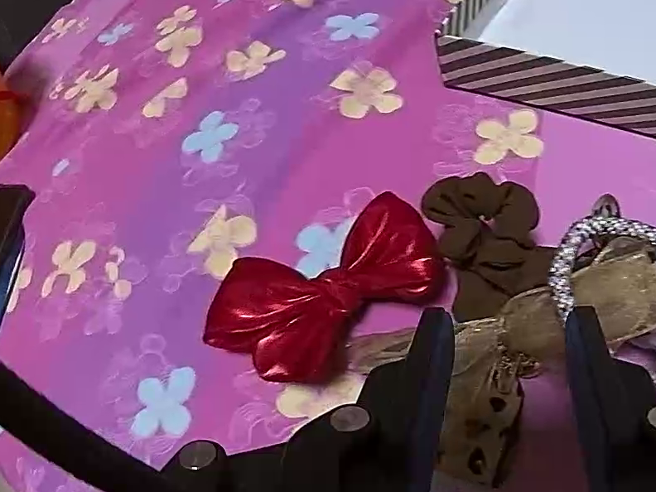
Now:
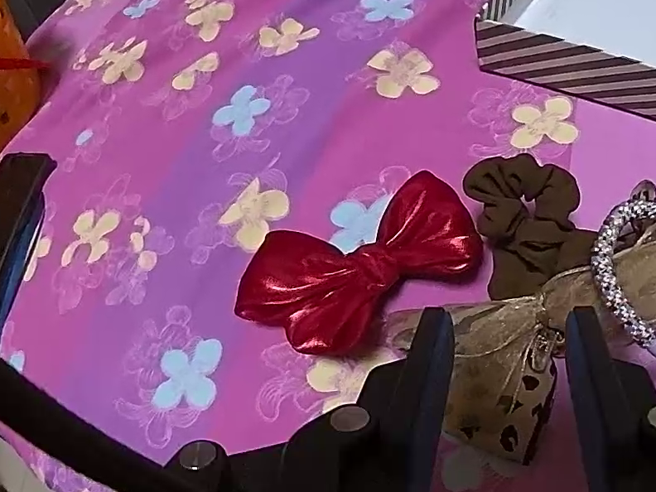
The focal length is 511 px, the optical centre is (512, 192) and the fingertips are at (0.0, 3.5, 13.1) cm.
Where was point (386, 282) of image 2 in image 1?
[348, 308]
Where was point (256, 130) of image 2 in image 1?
[224, 155]
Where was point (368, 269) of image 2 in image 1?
[331, 295]
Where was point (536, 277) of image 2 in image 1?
[499, 297]
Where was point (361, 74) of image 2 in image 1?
[325, 96]
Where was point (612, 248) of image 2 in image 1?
[570, 267]
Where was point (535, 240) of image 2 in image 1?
[496, 260]
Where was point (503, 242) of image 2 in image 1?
[464, 263]
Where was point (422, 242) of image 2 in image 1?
[385, 265]
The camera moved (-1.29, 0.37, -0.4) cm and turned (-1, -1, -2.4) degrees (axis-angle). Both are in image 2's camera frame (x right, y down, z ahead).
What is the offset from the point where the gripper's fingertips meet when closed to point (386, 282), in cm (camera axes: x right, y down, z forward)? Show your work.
In image 1: (348, 308)
Lens distortion: too large to triangulate
Estimated depth: about 19.8 cm
Right of the camera: about -5.0 cm
Down from the camera: about 3.6 cm
Offset = (right, down, depth) - fingertips = (-5.0, 3.6, 19.8) - (0.0, 3.5, 13.1) = (-5.0, 0.1, 6.7) cm
Between the fingers? no
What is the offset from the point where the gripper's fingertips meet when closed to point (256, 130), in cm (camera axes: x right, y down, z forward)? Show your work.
In image 1: (224, 155)
Lens distortion: too large to triangulate
Estimated depth: about 27.1 cm
Right of the camera: about -15.0 cm
Down from the camera: about -3.6 cm
Offset = (right, down, depth) - fingertips = (-15.0, -3.6, 27.1) - (0.0, 3.5, 13.1) = (-15.0, -7.1, 14.0) cm
Between the fingers? no
